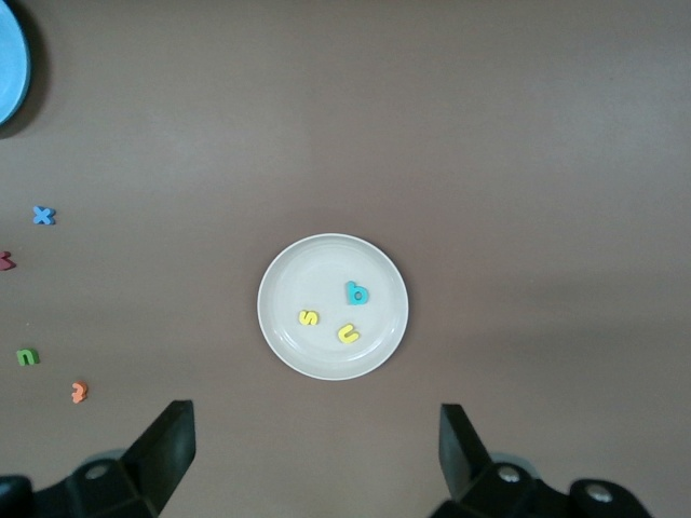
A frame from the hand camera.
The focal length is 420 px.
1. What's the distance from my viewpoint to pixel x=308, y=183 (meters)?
0.548 m.
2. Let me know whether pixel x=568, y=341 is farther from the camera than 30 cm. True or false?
True.
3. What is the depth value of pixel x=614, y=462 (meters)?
0.578 m.
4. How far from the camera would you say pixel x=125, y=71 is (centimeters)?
54.2 cm.
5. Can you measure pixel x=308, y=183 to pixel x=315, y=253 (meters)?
0.091 m.
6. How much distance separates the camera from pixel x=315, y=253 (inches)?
21.8 in.
